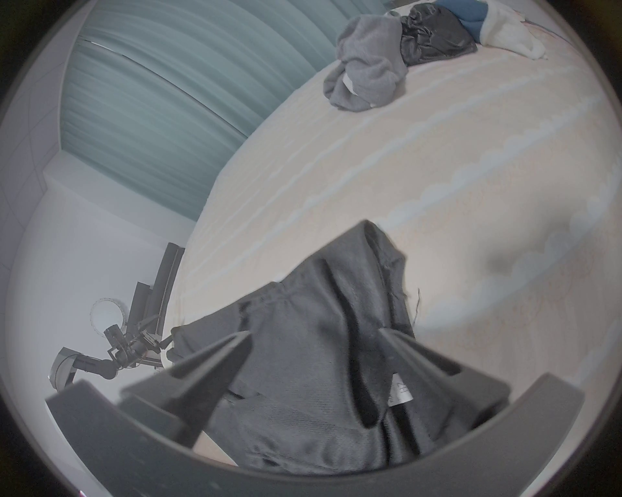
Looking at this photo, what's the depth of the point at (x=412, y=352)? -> The depth is 6 centimetres.
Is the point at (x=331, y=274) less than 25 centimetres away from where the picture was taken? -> yes
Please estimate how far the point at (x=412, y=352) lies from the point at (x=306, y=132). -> Best guess: 38 centimetres.
